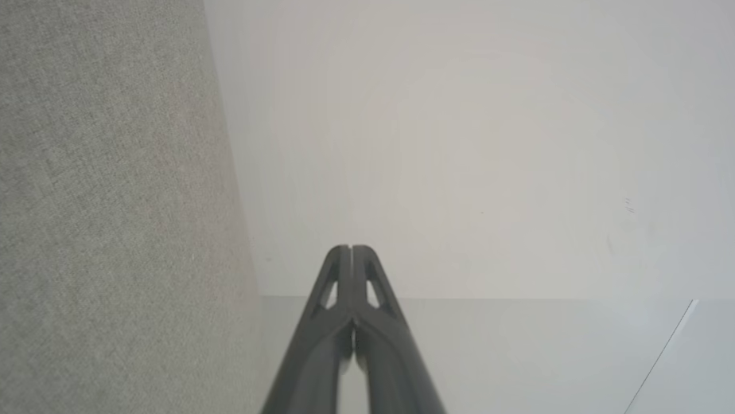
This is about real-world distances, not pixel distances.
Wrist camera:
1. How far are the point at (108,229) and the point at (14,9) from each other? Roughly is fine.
0.10 m.
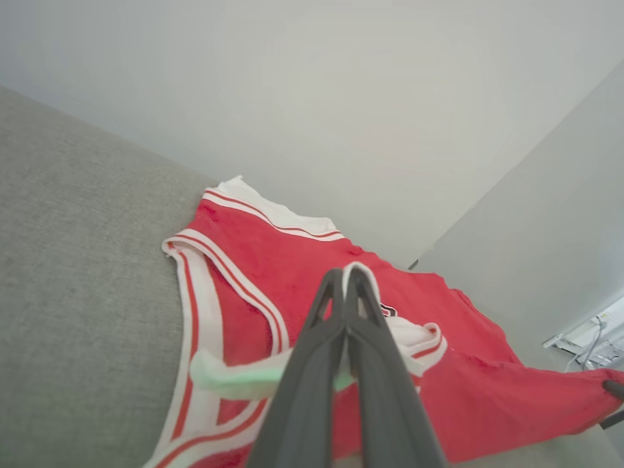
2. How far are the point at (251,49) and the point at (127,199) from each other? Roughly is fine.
0.32 m.
